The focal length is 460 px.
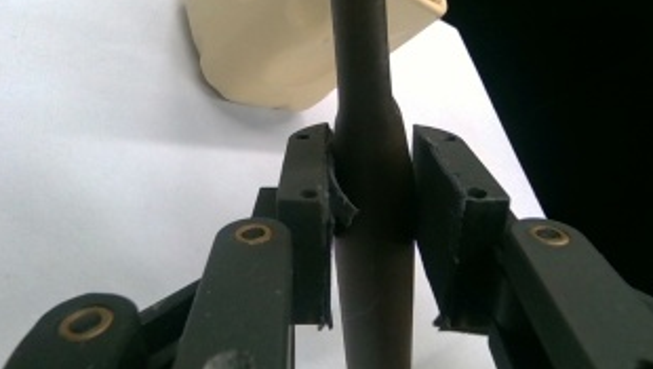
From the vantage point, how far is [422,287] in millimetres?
310

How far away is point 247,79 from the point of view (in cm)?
22.2

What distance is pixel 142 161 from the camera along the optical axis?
195 mm

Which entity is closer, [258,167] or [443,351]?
[258,167]

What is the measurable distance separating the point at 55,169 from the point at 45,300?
0.048m

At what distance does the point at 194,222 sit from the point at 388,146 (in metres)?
0.132

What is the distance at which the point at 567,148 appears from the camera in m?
1.146

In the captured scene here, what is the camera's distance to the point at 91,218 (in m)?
0.171

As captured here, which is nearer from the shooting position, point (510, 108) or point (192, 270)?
point (192, 270)

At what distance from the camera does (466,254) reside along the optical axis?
80mm

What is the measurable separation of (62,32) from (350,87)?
162mm

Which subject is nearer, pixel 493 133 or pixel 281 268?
pixel 281 268

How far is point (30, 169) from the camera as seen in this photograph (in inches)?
6.37

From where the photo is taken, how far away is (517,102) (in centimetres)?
123.4

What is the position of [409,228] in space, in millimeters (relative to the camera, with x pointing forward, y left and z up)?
(99, -18, -9)

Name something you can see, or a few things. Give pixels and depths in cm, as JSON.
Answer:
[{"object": "handle", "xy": [369, 159], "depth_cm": 9.4}]

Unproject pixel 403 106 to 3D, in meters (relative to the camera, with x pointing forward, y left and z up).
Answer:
(0.405, -0.068, 0.070)

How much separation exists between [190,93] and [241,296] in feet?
0.624
